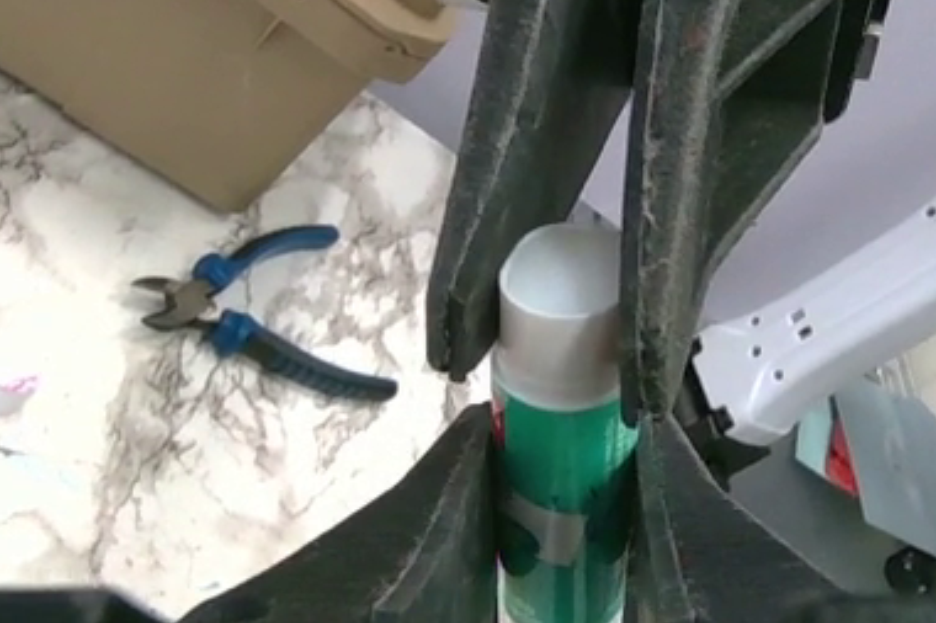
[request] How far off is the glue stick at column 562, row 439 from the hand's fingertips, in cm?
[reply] 3.3 cm
